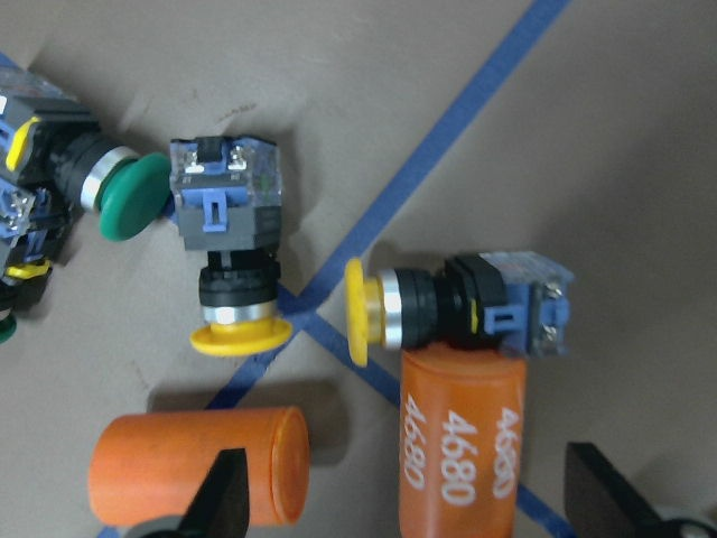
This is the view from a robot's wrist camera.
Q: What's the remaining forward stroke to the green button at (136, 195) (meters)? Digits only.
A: 0.038
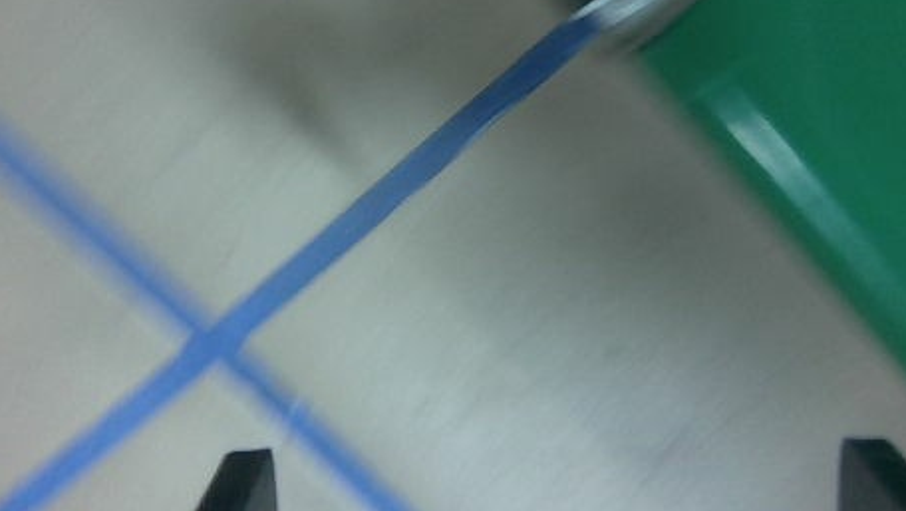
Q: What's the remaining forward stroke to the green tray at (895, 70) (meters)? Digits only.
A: 0.079
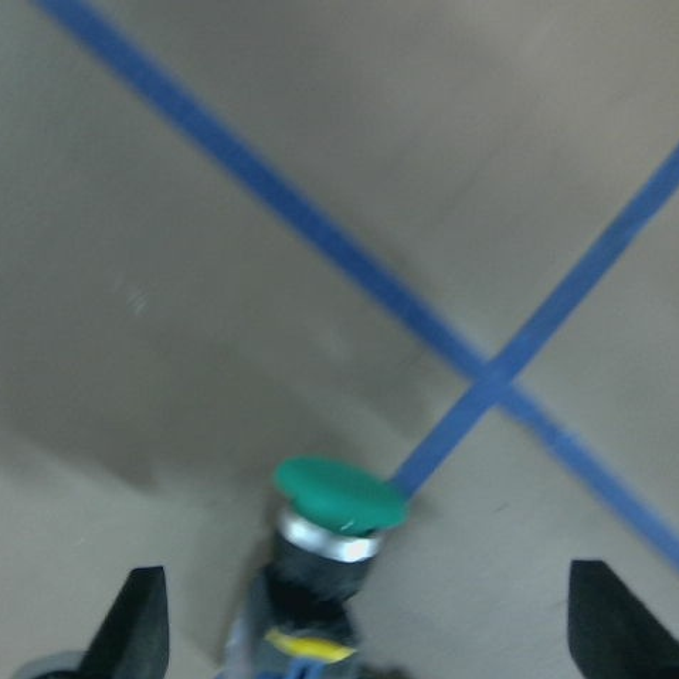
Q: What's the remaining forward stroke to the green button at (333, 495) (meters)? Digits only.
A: 0.019
